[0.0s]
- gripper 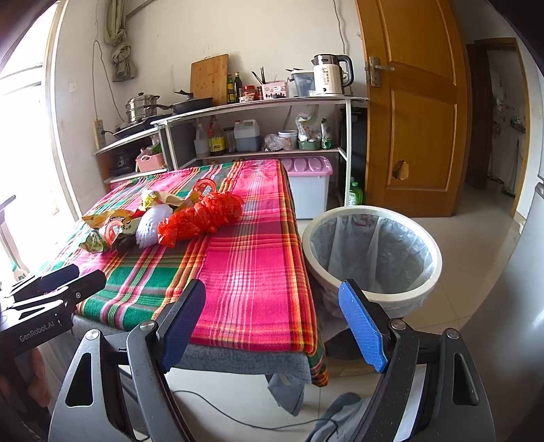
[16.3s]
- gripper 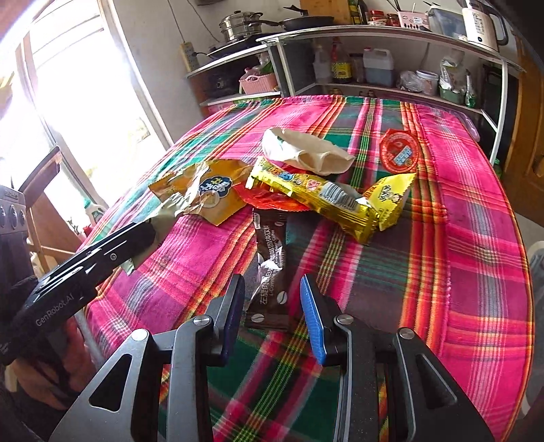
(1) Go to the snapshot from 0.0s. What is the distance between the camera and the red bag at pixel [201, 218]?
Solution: Roughly 10.6 inches
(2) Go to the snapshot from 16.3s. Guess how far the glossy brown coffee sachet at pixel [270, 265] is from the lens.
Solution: Roughly 5.5 inches
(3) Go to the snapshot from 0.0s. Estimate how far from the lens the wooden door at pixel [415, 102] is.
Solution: Roughly 31.5 inches
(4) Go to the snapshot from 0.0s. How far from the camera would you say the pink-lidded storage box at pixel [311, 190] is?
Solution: Roughly 45.1 inches
